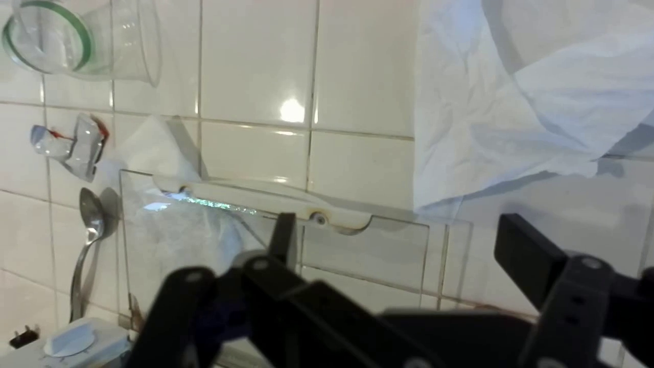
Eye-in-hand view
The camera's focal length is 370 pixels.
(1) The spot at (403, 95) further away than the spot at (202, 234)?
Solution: no
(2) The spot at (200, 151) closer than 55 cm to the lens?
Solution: yes
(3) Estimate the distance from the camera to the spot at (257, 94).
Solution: 31 cm
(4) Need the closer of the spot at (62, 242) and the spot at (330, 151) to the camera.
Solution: the spot at (330, 151)
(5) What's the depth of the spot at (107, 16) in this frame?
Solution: 37 cm
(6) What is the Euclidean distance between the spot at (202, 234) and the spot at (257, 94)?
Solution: 13 cm
